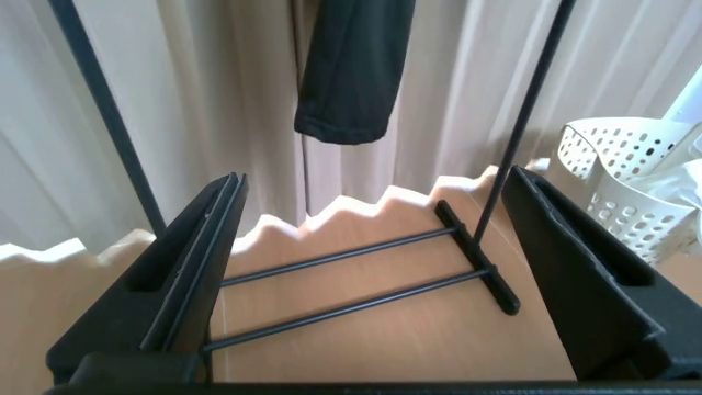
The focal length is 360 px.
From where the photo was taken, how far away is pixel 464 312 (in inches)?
35.56

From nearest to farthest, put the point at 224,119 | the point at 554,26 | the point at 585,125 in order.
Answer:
the point at 554,26 → the point at 224,119 → the point at 585,125

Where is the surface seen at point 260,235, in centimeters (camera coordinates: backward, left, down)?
(-107.6, 25.8, 11.5)

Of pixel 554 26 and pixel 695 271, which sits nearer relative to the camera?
pixel 554 26

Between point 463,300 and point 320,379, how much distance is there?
1.352 feet

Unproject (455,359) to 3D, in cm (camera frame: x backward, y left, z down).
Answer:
(-81.1, -24.9, 37.1)

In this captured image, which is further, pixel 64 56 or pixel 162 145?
pixel 162 145

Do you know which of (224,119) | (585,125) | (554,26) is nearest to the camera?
(554,26)

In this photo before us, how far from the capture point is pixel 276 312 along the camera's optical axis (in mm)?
890

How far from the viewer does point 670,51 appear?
1.138 m

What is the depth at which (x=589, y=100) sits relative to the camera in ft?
3.898

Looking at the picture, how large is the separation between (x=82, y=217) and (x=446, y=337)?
947 millimetres

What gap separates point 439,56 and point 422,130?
221 mm

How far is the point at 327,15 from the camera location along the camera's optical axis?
288 millimetres

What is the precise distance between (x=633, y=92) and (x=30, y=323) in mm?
1914

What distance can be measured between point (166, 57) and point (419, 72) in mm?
608

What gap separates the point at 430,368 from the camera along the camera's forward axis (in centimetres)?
79.5

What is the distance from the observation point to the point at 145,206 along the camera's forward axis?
0.596 metres

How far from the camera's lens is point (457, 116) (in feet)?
3.685

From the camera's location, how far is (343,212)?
3.831 ft

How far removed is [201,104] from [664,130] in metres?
1.220

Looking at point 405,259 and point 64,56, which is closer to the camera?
point 64,56

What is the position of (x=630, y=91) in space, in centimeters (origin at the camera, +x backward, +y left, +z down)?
(-121.5, -97.5, -36.1)
